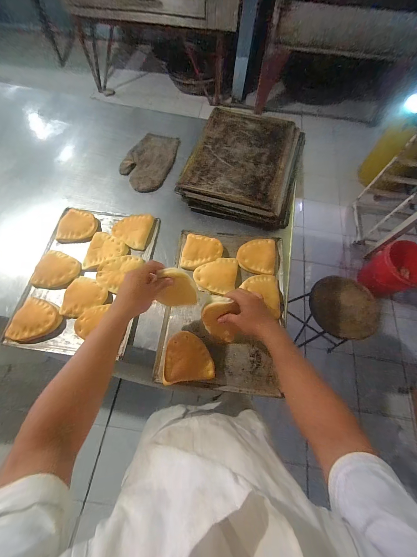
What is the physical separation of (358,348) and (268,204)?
4.183 feet

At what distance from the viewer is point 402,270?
1.392m

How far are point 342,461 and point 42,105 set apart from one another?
1521mm

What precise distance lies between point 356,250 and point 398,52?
4.631ft

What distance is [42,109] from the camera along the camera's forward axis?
0.966 m

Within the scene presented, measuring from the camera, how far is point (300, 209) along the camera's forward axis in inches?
75.44

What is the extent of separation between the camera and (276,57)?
193.8cm

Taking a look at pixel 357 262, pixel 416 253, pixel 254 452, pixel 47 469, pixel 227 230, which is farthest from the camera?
pixel 357 262

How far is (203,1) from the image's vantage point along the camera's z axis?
1767 millimetres

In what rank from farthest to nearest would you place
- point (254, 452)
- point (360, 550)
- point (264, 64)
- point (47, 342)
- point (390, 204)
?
point (264, 64) > point (390, 204) > point (47, 342) > point (254, 452) > point (360, 550)

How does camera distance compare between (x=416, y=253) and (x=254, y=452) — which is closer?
(x=254, y=452)

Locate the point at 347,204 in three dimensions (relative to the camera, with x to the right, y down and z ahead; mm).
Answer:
(1162, -622, 1850)

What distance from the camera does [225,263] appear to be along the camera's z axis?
0.653 metres

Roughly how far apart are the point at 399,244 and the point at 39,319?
1.847 meters

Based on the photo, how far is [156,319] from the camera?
0.618 meters

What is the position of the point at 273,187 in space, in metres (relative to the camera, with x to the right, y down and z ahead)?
(0.213, -0.297, 0.720)

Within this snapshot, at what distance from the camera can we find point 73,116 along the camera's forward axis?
0.950m

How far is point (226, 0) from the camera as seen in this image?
1.757 meters

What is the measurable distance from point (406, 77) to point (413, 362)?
1.968 m

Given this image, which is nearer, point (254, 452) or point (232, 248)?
point (254, 452)

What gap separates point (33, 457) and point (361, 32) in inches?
110.53

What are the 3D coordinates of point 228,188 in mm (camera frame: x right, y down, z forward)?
(66, -297, 734)

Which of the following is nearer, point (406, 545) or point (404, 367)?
point (406, 545)
